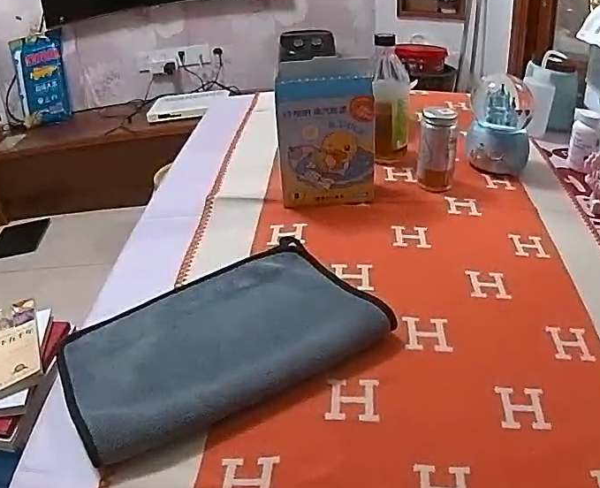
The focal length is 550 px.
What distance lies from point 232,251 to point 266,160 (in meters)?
0.262

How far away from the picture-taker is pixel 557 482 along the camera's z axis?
36.1 centimetres

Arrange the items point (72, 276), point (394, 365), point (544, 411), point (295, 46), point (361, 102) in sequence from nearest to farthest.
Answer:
1. point (544, 411)
2. point (394, 365)
3. point (361, 102)
4. point (72, 276)
5. point (295, 46)

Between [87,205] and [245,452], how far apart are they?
7.256 ft

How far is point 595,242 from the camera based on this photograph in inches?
25.34

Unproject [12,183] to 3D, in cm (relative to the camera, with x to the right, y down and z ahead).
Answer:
(-134.5, -34.4, 232.2)

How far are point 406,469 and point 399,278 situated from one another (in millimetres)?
246

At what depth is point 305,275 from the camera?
575 millimetres

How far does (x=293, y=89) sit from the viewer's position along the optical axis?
640 millimetres

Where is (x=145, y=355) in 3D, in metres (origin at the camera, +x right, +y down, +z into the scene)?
(-0.146, 0.101, 0.490)

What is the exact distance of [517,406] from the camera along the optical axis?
1.404 feet

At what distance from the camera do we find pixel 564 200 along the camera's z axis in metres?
0.742

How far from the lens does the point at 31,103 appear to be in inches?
93.62

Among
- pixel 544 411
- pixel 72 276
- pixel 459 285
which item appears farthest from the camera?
pixel 72 276

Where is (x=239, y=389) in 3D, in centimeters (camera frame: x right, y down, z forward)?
(-5.1, 12.0, 44.1)

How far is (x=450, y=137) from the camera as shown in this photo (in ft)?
2.345

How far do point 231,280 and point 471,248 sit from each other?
28.7cm

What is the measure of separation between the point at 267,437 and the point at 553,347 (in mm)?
291

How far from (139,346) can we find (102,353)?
1.56 inches

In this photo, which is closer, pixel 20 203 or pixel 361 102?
pixel 361 102

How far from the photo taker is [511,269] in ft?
1.960

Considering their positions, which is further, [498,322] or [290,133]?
[290,133]
